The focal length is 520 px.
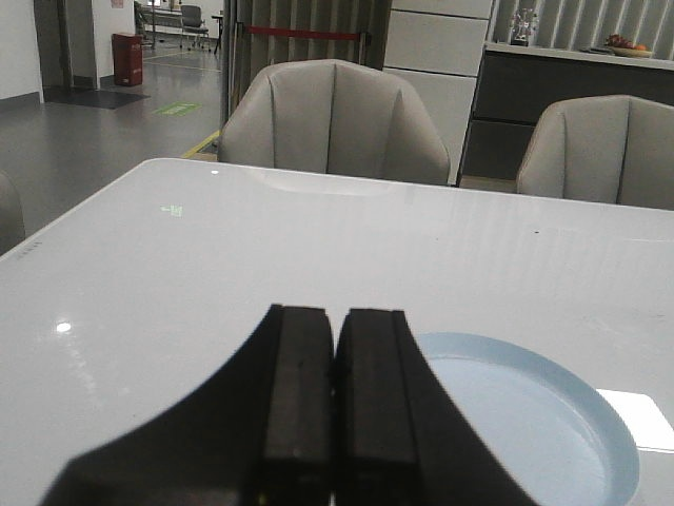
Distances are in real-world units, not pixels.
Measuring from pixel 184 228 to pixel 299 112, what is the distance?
1.995 feet

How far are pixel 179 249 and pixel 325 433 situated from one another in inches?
21.53

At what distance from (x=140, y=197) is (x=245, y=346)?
0.692 m

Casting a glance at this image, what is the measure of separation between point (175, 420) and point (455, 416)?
4.2 cm

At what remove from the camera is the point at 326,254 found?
0.617 meters

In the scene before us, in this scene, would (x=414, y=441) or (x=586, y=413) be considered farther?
(x=586, y=413)

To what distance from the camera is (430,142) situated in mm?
1123

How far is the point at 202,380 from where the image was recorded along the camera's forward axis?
389 mm

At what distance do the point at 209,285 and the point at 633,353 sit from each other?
40.8 cm

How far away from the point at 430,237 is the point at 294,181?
0.277 meters

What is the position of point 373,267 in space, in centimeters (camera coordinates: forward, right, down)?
(59.5, 4.1, 4.3)

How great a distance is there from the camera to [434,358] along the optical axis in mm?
440

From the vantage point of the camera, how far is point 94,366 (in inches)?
15.48

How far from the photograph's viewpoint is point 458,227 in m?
0.740

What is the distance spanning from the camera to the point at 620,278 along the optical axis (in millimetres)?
629

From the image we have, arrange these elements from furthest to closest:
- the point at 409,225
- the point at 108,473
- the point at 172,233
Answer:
1. the point at 409,225
2. the point at 172,233
3. the point at 108,473

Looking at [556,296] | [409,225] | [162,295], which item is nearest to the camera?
[162,295]

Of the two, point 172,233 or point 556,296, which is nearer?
point 556,296

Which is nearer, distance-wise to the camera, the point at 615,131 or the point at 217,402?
the point at 217,402

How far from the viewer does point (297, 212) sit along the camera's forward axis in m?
0.739

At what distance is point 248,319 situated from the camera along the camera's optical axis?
1.542 ft

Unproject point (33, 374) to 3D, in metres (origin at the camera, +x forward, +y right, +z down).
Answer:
(0.379, -0.222, 0.105)

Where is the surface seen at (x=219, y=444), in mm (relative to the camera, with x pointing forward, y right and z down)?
(70, -16, 29)
